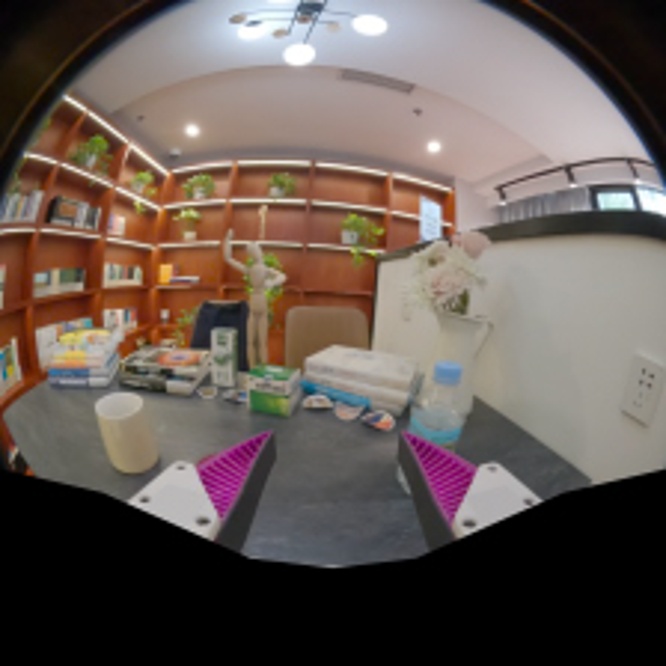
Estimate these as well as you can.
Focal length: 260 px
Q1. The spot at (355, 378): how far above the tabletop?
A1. It's 56 mm up.

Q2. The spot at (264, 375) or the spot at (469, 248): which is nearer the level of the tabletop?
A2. It's the spot at (264, 375).

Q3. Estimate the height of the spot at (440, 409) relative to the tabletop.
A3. It's 123 mm up.

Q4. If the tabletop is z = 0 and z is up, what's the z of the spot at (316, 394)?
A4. It's 0 mm up.

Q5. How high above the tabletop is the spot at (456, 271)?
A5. It's 284 mm up.

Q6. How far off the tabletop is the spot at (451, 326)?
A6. It's 182 mm up.

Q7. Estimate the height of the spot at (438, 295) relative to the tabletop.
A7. It's 239 mm up.

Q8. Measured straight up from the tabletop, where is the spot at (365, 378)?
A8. It's 61 mm up.

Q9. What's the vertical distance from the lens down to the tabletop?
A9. It's 245 mm up.

